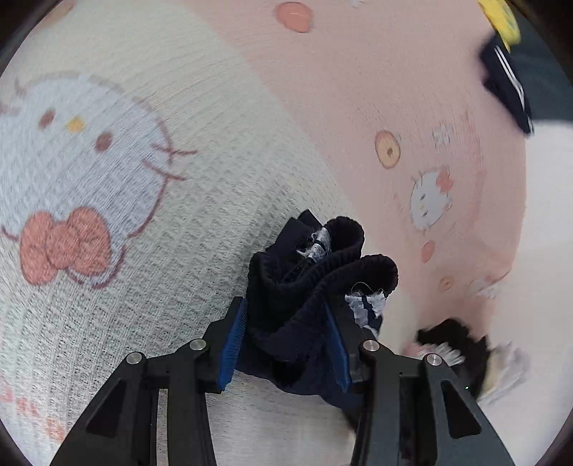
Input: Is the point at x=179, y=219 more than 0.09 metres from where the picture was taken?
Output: yes
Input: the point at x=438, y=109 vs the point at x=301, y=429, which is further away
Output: The point at x=438, y=109 is more distant.
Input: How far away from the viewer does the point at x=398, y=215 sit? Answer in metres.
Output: Roughly 0.395 metres from the viewpoint.
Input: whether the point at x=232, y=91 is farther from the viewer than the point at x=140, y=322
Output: yes
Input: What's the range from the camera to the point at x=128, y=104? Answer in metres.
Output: It's roughly 0.092 metres from the lens.
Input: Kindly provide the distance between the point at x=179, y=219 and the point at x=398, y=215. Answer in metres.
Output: Straight line: 0.401 metres.
